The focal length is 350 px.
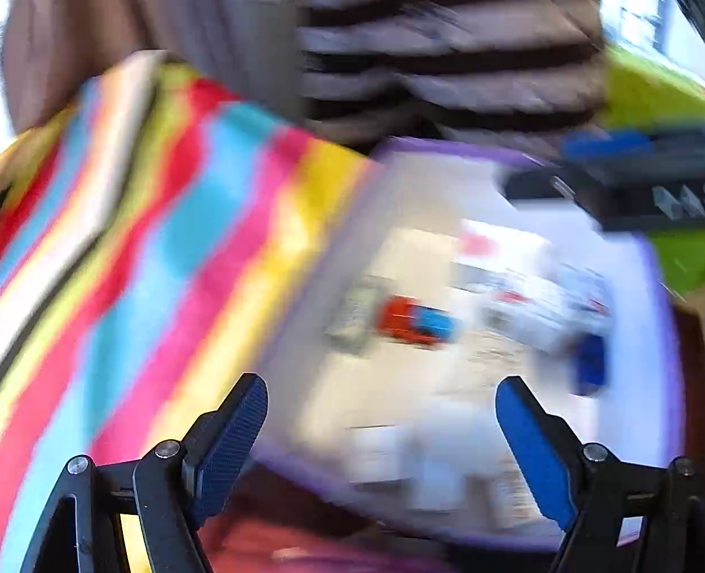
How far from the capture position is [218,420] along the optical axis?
84mm

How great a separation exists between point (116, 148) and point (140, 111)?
0.056 metres

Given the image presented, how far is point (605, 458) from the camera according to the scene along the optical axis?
0.060 metres

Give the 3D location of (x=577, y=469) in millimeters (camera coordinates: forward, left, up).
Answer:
(60, -50, -43)

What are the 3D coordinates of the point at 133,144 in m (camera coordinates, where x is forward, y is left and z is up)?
(0.340, 0.270, 0.168)

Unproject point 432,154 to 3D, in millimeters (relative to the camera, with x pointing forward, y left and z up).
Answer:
(295, -71, 119)

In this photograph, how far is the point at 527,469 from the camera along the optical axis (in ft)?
0.259

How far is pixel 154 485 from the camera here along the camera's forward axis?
5.9 cm

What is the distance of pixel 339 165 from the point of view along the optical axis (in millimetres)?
297

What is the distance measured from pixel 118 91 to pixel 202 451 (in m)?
0.498

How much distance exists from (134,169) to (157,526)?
400 millimetres

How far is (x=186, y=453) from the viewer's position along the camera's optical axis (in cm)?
7.2

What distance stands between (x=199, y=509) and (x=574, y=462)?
8.6 cm

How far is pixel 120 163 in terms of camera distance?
13.20 inches

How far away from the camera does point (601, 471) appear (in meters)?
0.057

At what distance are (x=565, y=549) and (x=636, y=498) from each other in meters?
0.025

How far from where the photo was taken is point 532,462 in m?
0.077
